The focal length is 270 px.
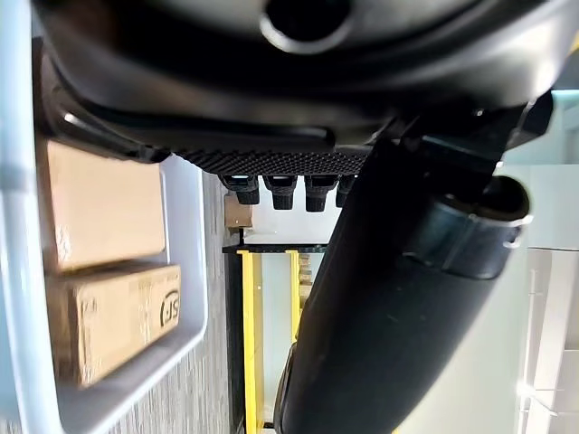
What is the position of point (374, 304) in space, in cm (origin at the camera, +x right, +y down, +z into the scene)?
(1.6, 1.7, 6.4)

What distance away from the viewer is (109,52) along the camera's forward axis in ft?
0.16

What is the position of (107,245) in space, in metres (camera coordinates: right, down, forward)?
(-0.330, 0.027, 0.462)

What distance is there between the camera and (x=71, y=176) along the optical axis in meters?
0.40

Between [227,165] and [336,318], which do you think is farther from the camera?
[227,165]

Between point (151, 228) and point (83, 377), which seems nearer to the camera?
point (83, 377)

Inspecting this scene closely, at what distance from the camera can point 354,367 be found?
7.2cm

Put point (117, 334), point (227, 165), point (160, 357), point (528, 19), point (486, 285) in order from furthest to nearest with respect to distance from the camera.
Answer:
1. point (160, 357)
2. point (117, 334)
3. point (227, 165)
4. point (486, 285)
5. point (528, 19)

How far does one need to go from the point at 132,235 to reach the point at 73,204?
12.5 cm

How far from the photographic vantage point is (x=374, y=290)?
2.49 inches

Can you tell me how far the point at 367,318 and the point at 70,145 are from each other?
19.49 inches

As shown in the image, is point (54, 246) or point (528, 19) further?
point (54, 246)

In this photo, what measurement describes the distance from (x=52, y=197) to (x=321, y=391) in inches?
18.56

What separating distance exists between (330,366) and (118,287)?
1.565ft

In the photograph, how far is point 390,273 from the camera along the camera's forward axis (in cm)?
6.1

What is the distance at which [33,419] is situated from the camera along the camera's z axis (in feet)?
0.90

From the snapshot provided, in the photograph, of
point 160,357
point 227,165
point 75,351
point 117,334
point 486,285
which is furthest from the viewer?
point 160,357

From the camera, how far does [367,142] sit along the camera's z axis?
6.2cm

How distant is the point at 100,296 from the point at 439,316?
0.48m

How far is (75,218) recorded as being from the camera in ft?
1.33

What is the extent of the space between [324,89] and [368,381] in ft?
0.23

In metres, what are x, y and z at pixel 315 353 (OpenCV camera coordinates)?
(0.003, 0.035, 0.077)

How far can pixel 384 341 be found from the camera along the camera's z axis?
6.6 cm
